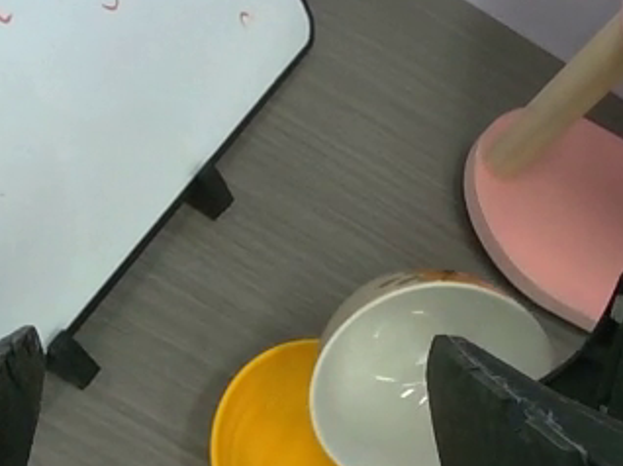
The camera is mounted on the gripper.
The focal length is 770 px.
| pixel column 73, row 24 z distance from camera | 405 millimetres |
| pixel column 473, row 98 / pixel column 106, row 253 distance | 348 millimetres |
| pixel column 124, row 214 → pixel column 24, row 296 length | 78 millimetres |
| farther one between pixel column 473, row 98 and pixel column 51, row 22 | Pixel column 473, row 98 |
| pixel column 124, row 214 camera range | 422 millimetres |
| range to pixel column 106, row 253 | 410 millimetres |
| pixel column 24, row 296 depth | 367 millimetres |
| distance from camera to pixel column 369, row 177 | 554 millimetres |
